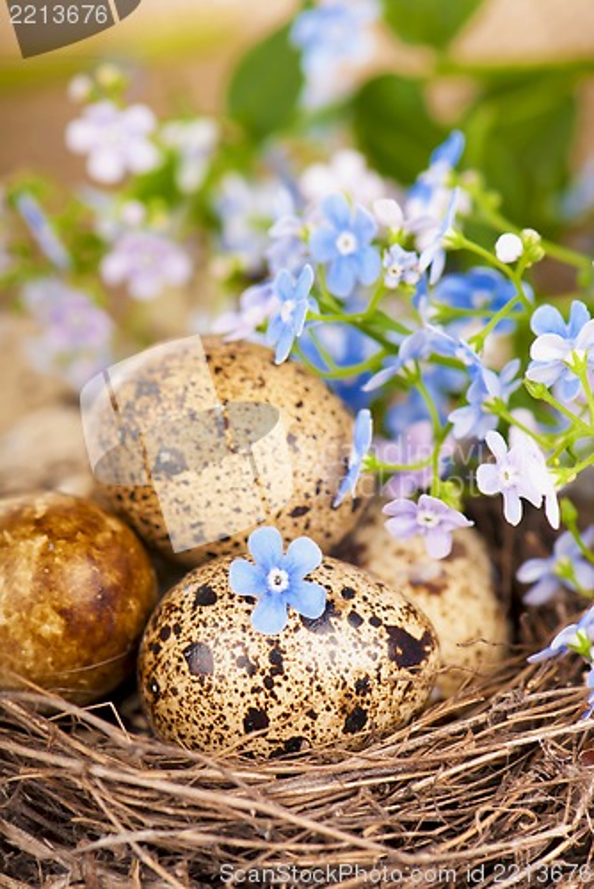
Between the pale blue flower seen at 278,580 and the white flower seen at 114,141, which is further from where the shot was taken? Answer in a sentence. The white flower is farther.
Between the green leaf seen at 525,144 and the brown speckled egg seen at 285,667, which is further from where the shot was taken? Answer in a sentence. The green leaf is farther.
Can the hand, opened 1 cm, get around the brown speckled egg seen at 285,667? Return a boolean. False
